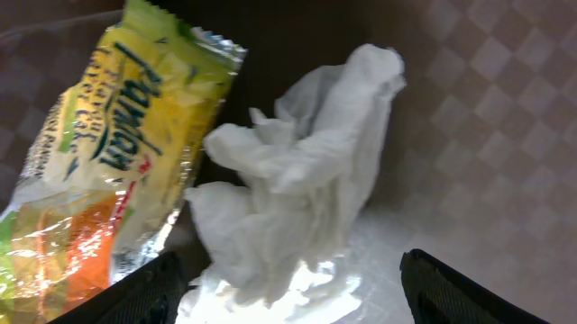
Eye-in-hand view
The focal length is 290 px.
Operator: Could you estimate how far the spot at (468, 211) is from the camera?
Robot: 12.2 centimetres, roughly.
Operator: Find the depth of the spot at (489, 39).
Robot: Close to 11.0 centimetres.
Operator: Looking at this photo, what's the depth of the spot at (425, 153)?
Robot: Somewhere near 11.7 centimetres.
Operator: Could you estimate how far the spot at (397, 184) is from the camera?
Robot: 11.8 centimetres or so.
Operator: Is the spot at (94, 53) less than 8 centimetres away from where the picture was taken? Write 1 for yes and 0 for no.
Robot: 0
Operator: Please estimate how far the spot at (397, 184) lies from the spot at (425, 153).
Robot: I get 1.6 centimetres.
